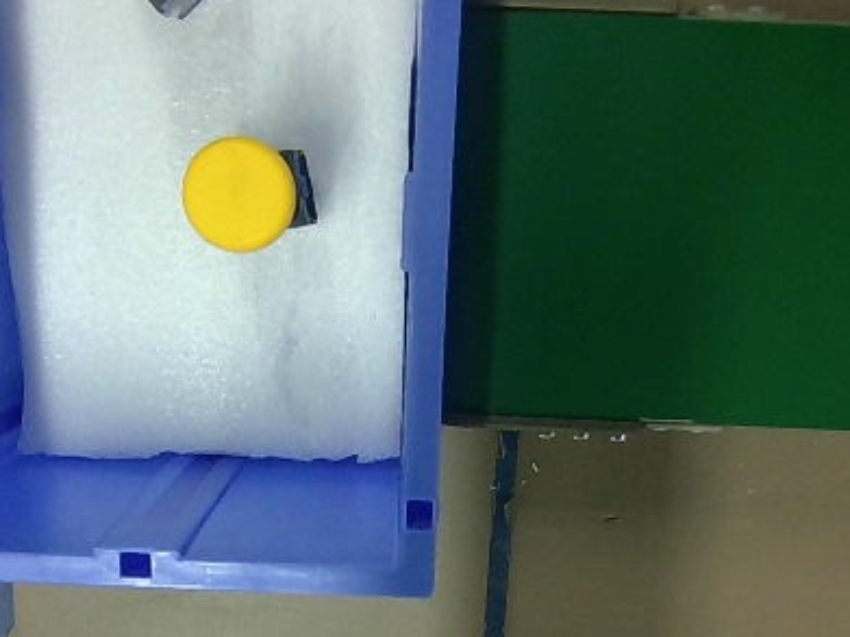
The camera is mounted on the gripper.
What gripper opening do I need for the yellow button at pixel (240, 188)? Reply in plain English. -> The yellow button at pixel (240, 188) is approximately 38 millimetres in width.
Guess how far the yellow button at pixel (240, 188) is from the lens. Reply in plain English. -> The distance between the lens and the yellow button at pixel (240, 188) is 339 millimetres.
